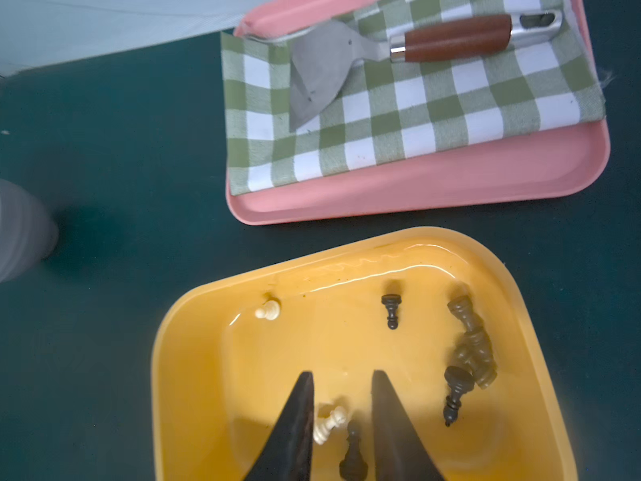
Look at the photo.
Question: Would the centre of the photo get closer to the pink tray at (x=546, y=164) if the pink tray at (x=546, y=164) were nudged slightly leftward? Format: JSON
Answer: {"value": "yes"}

Question: When packing items in order from the camera's right side to its left side, would the gripper be packed after the dark pawn at (x=391, y=299)? Format: JSON
Answer: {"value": "yes"}

Question: Which of the dark pawn at (x=391, y=299) or the black pawn at (x=458, y=378) has the larger y coordinate if y increases downward in the image? Format: JSON
Answer: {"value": "the black pawn"}

